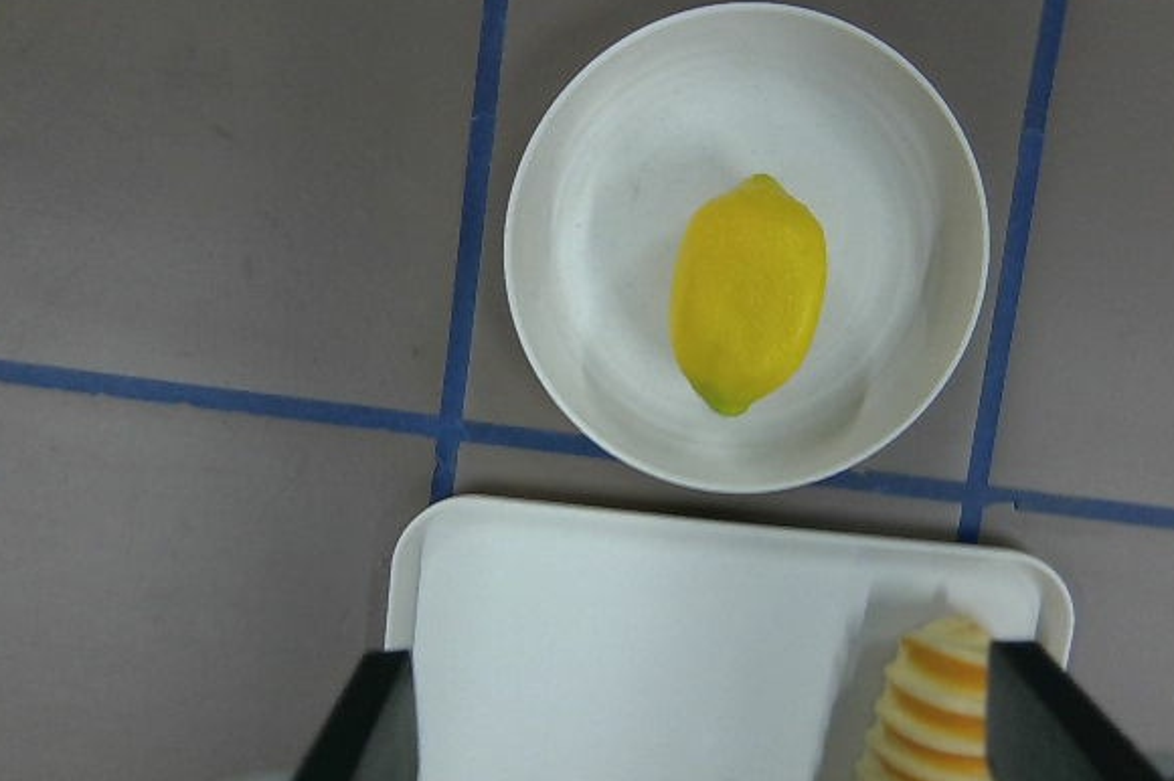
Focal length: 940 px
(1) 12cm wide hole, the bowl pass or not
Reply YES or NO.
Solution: NO
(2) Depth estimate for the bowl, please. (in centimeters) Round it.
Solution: Maybe 40cm.
